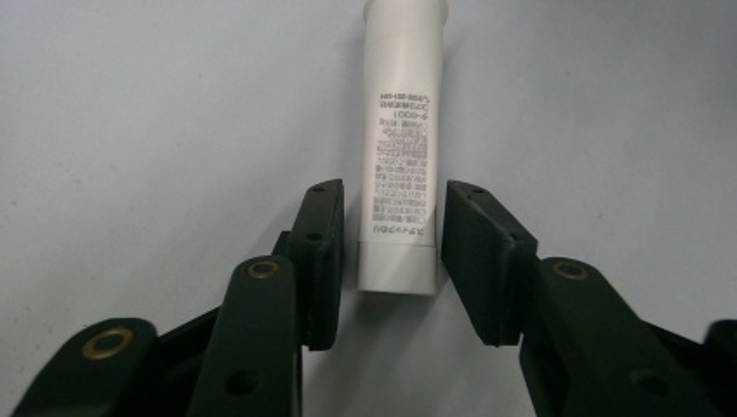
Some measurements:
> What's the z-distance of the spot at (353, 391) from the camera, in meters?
0.099 m
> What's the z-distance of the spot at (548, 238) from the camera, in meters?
0.117 m
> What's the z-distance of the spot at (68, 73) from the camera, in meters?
0.117 m
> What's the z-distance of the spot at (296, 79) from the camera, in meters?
0.124 m
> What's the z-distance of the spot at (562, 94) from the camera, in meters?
0.133 m
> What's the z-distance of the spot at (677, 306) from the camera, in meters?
0.115 m
